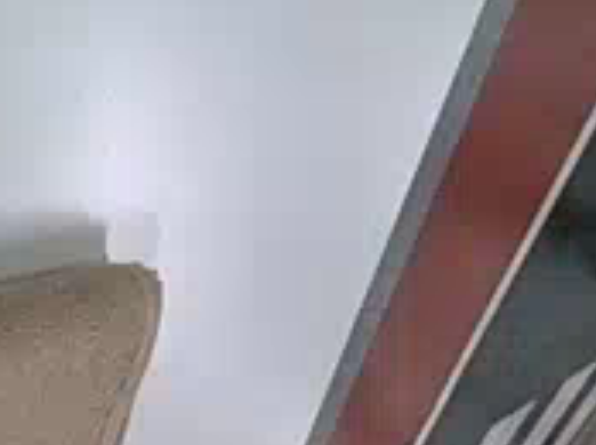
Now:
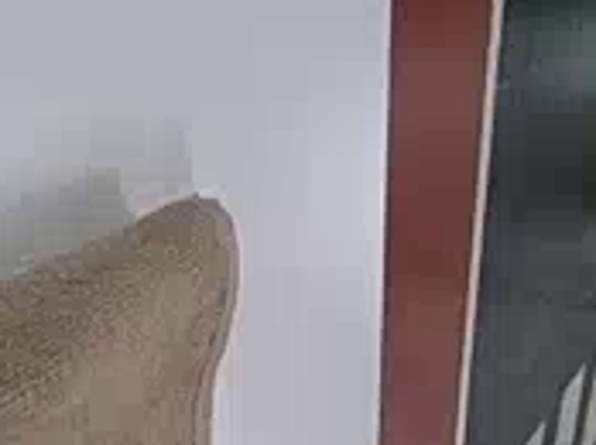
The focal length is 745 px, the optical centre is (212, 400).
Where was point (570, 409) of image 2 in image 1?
[569, 392]
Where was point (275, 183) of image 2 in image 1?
[235, 338]
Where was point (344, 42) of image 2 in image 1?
[342, 232]
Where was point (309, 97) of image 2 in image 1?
[291, 275]
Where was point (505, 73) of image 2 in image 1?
out of view
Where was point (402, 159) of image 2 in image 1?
[494, 124]
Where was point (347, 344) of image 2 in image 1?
[272, 440]
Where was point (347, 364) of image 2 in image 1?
out of view
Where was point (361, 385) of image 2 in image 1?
out of view
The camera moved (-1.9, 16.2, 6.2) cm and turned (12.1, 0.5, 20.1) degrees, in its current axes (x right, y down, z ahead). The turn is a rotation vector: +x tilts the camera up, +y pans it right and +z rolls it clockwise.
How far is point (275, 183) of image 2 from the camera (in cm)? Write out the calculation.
Match in image 1: (235, 338)
Lens distortion: small
Without the rotation = (235, 338) rotated by (-12.1, -0.5, -20.1) degrees = (233, 490)
Shift in y = 490 - 183 = 307 px
Pixels from centre = 490 - 400 = 90 px
Depth = (focal length * move down - pixels from centre * move ahead) / shift = (745 * 16.2 - 90 * 6.2) / 307 = (12069 - 558) / 307 = 11511 / 307 = 37.5 cm
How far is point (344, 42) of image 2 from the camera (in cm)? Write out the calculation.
Match in image 1: (342, 232)
Lens distortion: small
Without the rotation = (342, 232) rotated by (-12.1, -0.5, -20.1) degrees = (295, 357)
Shift in y = 357 - 42 = 315 px
Pixels from centre = 357 - 400 = -43 px
Depth = (focal length * move down - pixels from centre * move ahead) / shift = (745 * 16.2 - (-43) * 6.2) / 315 = (12069 - (-266.6)) / 315 = 12335.6 / 315 = 39.2 cm
